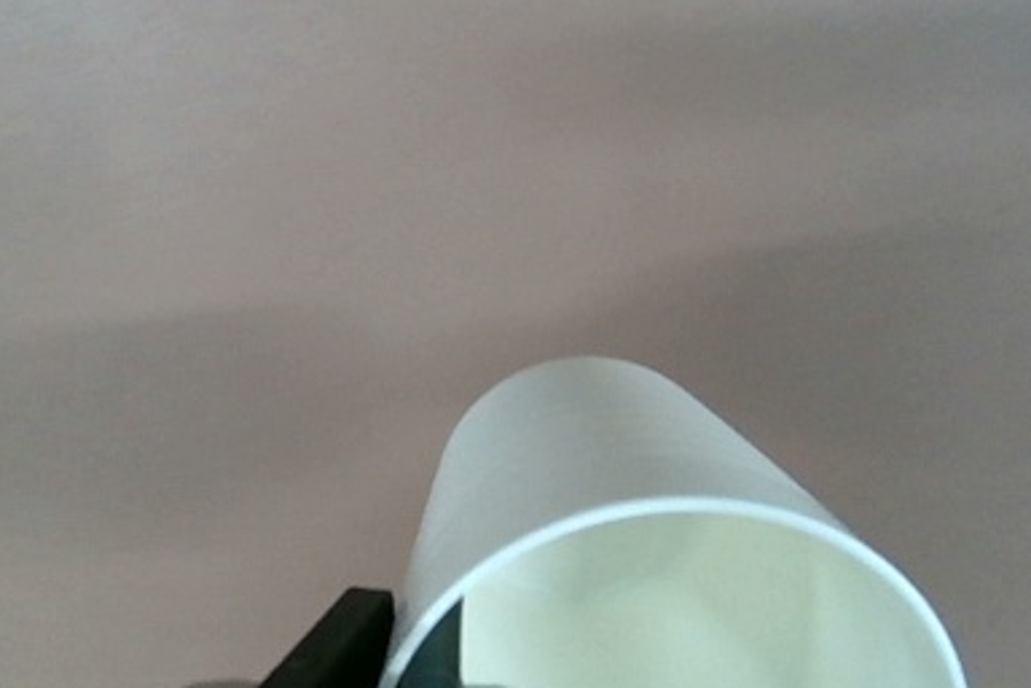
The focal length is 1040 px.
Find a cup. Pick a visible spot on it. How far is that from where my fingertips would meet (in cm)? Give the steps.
Where the fingertips would meet: at (386, 679), depth ≈ 16.4 cm
Cup: at (637, 568), depth ≈ 22.2 cm
Forward = object depth - fingertip depth = 22.2 - 16.4 = 5.8 cm
Right of the fingertips ≈ 5.0 cm
Down from the fingertips ≈ -0.2 cm
Straight-line distance = √(forward² + right² + down²) = √(5.8² + 5.0² + (-0.2)²) = 7.7 cm
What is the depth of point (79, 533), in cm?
35.5
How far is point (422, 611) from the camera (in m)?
0.13
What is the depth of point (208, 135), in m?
0.32
